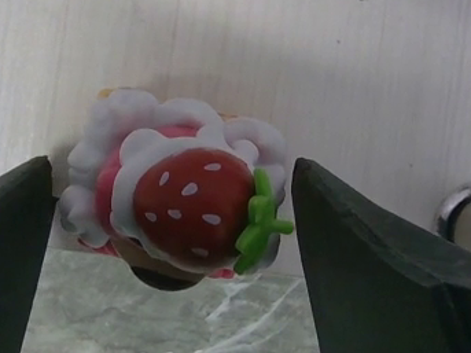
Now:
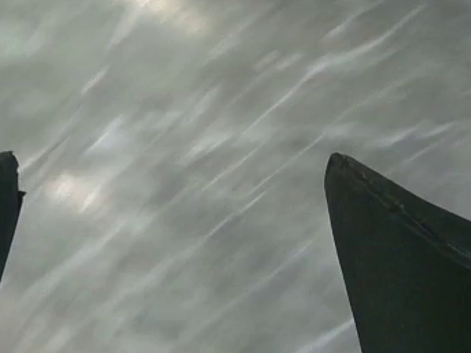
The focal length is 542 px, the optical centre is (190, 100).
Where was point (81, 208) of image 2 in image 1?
out of view
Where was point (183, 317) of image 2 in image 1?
out of view
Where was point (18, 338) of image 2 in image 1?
out of view
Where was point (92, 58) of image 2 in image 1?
out of view
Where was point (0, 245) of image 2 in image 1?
on the gripper
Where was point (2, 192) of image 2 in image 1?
on the gripper
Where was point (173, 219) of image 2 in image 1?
out of view
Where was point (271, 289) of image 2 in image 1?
out of view
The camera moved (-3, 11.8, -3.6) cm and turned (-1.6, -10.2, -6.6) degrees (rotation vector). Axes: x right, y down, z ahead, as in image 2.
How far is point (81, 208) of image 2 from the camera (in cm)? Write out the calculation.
In image 1: out of view, so can't triangulate
Depth ~ 27.2 cm
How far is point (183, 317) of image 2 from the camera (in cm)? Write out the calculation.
In image 1: out of view, so can't triangulate
Depth ~ 26.8 cm
